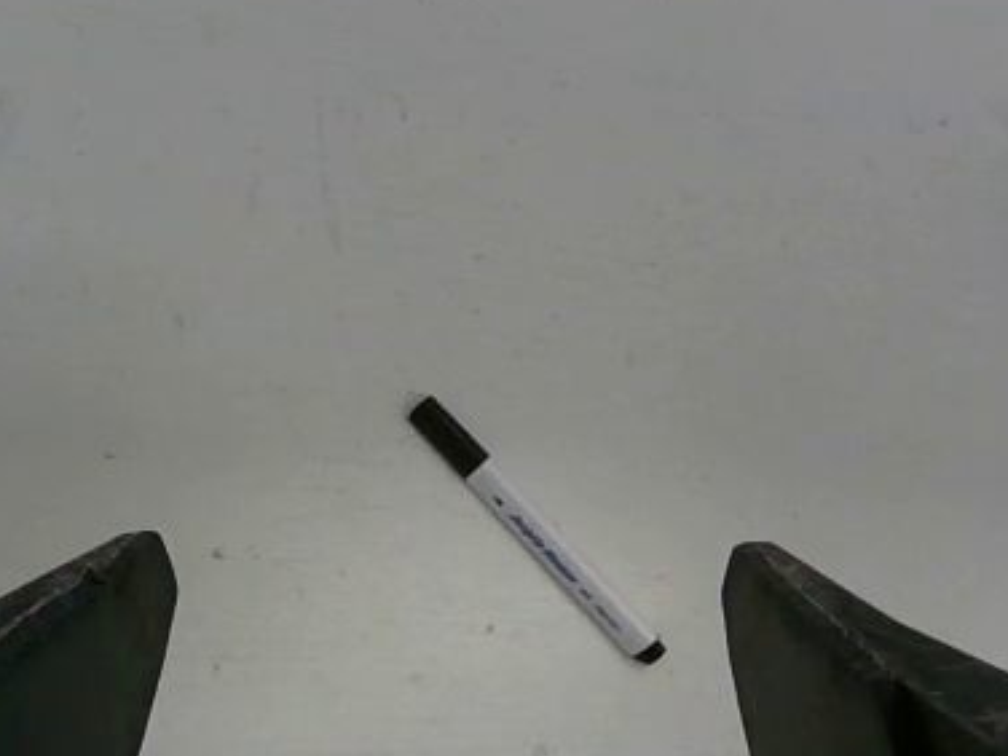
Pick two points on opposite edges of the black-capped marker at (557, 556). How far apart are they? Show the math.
Actual size ≈ 12.4 cm
Opposite edges: (413, 400), (653, 660)
Size in pixels = √((653 − 413)² + (660 − 400)²) = 354 px
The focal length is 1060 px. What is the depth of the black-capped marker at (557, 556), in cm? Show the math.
Depth = focal length × actual size ÷ size in pixels = 1060 × 12.4 ÷ 354 = 37.1 cm
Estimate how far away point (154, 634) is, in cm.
14.4
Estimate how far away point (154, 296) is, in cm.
35.6
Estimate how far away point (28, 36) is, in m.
0.367
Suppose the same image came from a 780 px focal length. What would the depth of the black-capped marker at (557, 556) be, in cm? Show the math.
Depth = focal length × actual size ÷ size in pixels = 780 × 12.4 ÷ 354 = 27.3 cm
